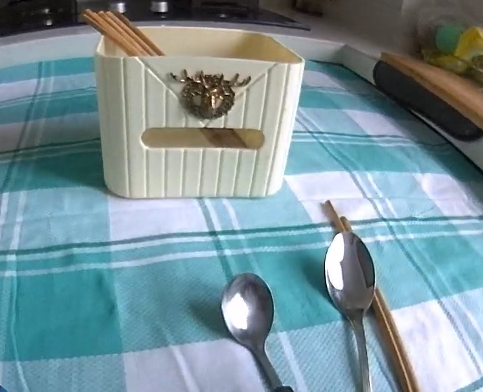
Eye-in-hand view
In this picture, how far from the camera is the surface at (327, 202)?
Maybe 36.8 cm.
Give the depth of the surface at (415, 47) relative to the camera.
It's roughly 94.7 cm from the lens.
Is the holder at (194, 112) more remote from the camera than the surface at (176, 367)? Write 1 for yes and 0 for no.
1
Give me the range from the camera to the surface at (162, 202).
Looks like 33.3 cm.
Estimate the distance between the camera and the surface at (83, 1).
About 104.1 cm from the camera.
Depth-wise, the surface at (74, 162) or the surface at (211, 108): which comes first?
The surface at (211, 108), it seems.
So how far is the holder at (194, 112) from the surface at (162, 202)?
8.5 cm or so.
